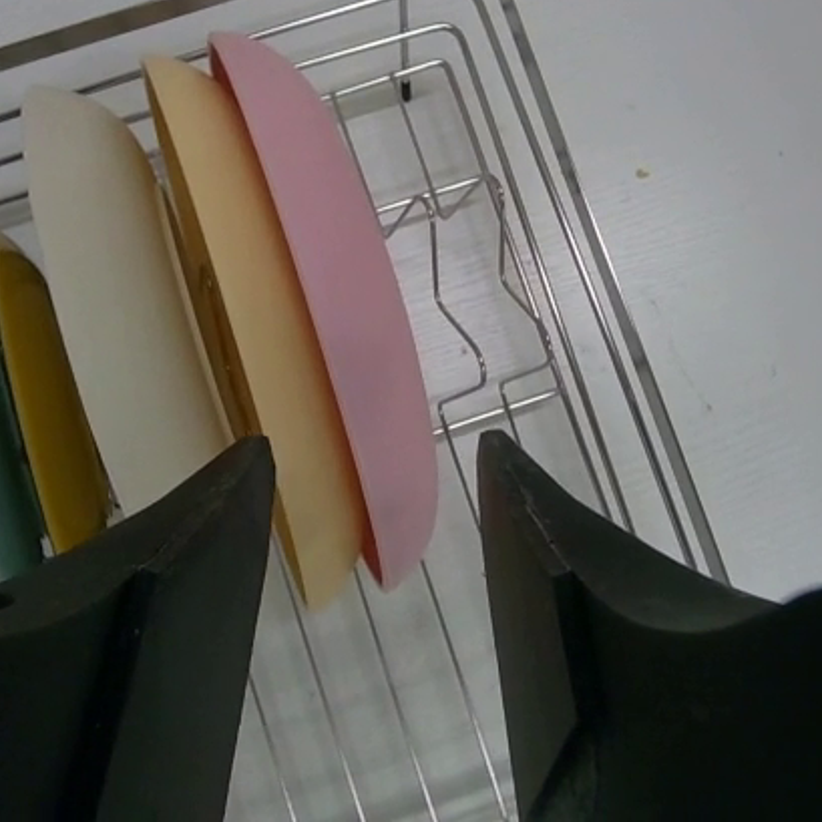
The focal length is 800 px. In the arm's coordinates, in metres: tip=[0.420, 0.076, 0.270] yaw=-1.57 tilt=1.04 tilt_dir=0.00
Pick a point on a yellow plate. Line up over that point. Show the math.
Yellow plate: at (240, 274)
Going straight down, the gripper lands at: (383, 456)
Gap right in the picture ≈ -0.033 m
Gap up in the picture ≈ 0.042 m
Picture right, in the arm's axes = (cos(yaw), sin(yaw)) = (cos(-1.57), sin(-1.57)) = (0.001, -1.000)
Picture up, in the arm's axes = (-sin(yaw), cos(yaw)) = (1.000, 0.001)
Move = gap right · picture right + gap up · picture up = -0.033 · (0.001, -1.000) + 0.042 · (1.000, 0.001) = (0.042, 0.033) m
Target = tip + move = (0.420, 0.076) + (0.042, 0.033) = (0.462, 0.109) m
Distance to move = √(0.042² + 0.033²) = 0.053 m
Lined up already (within 0.02 m)? 0.053 ≥ 0.02, so no
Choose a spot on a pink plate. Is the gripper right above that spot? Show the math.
Pink plate: at (310, 173)
Going straight down, the gripper lands at: (383, 456)
Gap right in the picture ≈ -0.017 m
Gap up in the picture ≈ 0.069 m
Picture right, in the arm's axes = (cos(yaw), sin(yaw)) = (cos(-1.57), sin(-1.57)) = (0.001, -1.000)
Picture up, in the arm's axes = (-sin(yaw), cos(yaw)) = (1.000, 0.001)
Move = gap right · picture right + gap up · picture up = -0.017 · (0.001, -1.000) + 0.069 · (1.000, 0.001) = (0.069, 0.017) m
Target = tip + move = (0.420, 0.076) + (0.069, 0.017) = (0.489, 0.093) m
Distance to move = √(0.069² + 0.017²) = 0.071 m
Lined up (within 0.02 m)? 0.071 ≥ 0.02, so no
